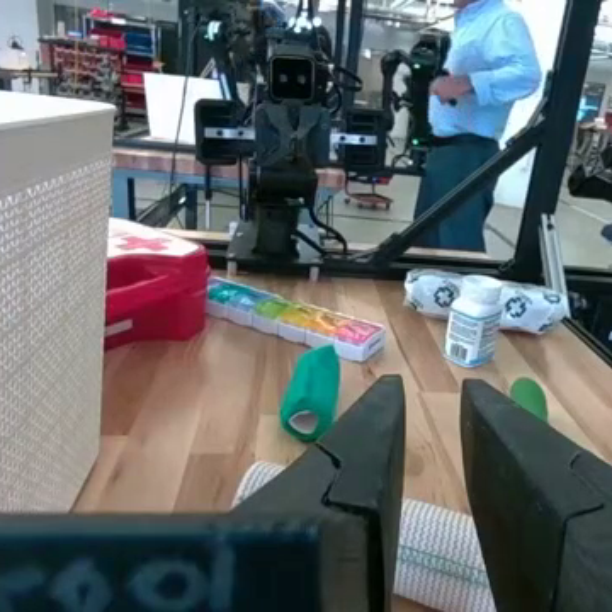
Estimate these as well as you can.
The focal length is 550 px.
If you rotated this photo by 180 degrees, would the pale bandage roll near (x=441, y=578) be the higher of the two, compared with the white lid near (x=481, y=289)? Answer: yes
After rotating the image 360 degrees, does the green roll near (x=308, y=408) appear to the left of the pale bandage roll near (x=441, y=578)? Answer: yes
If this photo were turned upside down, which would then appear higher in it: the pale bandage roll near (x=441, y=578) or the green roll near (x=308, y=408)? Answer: the pale bandage roll
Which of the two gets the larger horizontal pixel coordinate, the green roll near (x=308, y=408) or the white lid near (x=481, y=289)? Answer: the white lid
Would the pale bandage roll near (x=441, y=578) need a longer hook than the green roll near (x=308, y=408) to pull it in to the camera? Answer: no
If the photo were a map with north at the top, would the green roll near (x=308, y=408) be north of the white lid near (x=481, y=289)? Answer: no
